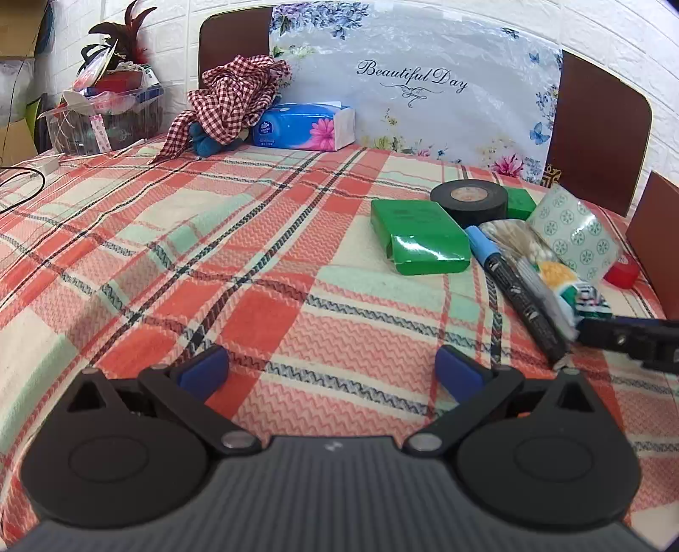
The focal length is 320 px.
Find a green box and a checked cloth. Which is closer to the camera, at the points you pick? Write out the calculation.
Green box: at (420, 242), depth ≈ 20.5 cm
Checked cloth: at (234, 98), depth ≈ 36.0 cm
Compare the depths: 20.5 < 36.0
Closer to the camera: green box
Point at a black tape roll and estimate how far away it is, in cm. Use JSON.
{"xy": [469, 204], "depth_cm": 25.5}
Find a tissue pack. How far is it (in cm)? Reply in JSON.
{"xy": [304, 128], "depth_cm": 40.6}
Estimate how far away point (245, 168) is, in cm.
35.2
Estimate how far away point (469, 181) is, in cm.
29.3
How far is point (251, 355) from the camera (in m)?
0.143
